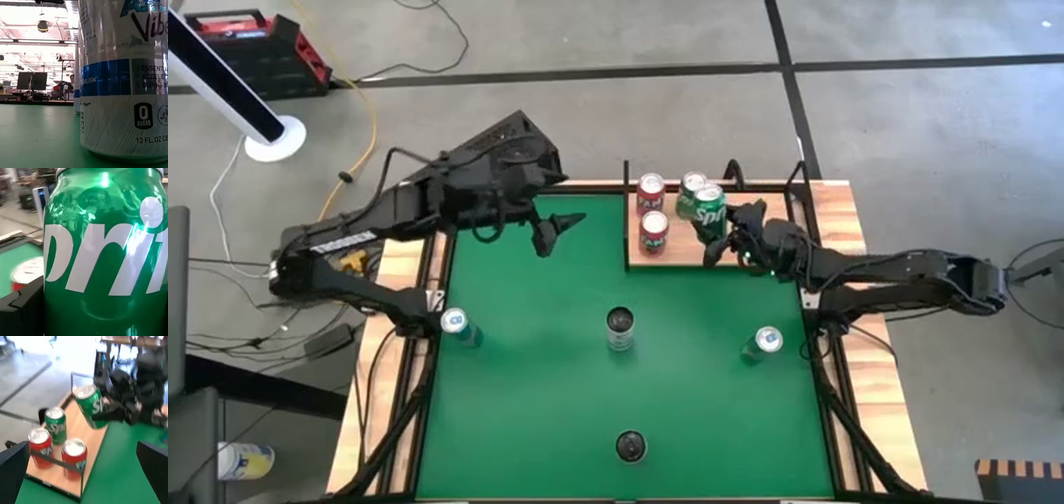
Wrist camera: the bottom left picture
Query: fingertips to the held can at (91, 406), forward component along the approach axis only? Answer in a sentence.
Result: Depth-wise, along the approach, the held can at (91, 406) lies in front of the fingers by 28.1 cm.
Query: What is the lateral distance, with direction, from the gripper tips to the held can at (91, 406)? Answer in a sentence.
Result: Taken left-right from the claw, the held can at (91, 406) is located 4.4 cm to the right.
